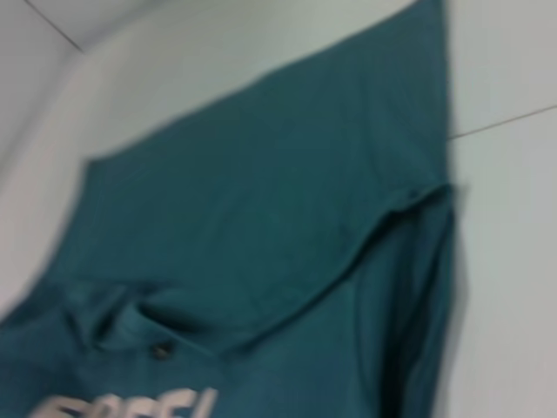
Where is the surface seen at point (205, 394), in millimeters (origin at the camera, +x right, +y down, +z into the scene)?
(-58, 135, 391)

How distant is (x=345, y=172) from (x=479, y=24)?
6.69 inches

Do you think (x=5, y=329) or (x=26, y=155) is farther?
(x=26, y=155)

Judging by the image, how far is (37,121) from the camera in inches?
42.78

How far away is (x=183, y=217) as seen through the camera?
1.809ft

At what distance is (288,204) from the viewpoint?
0.463m

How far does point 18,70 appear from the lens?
109.0cm

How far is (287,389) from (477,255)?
0.492ft

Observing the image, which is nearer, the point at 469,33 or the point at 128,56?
the point at 469,33

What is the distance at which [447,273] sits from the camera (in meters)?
0.333

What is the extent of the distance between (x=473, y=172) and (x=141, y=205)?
39.0 cm

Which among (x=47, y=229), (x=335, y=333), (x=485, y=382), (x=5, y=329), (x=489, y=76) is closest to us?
(x=485, y=382)

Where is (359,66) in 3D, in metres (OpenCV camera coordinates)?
(0.074, -0.142, 0.521)

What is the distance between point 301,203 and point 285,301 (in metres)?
0.095

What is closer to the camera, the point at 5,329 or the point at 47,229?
the point at 5,329

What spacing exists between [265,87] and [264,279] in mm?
270

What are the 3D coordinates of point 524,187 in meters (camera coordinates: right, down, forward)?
(0.153, -0.015, 0.339)

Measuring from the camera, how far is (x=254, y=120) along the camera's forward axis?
58.0 cm

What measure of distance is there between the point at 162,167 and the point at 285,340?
0.341 m

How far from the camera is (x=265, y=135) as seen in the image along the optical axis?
55.0cm

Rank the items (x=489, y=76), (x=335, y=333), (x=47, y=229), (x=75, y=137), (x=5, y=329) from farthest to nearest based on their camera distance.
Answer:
(x=75, y=137), (x=47, y=229), (x=5, y=329), (x=489, y=76), (x=335, y=333)

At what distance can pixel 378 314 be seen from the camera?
0.343 meters

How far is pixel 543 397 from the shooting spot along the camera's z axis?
267 mm
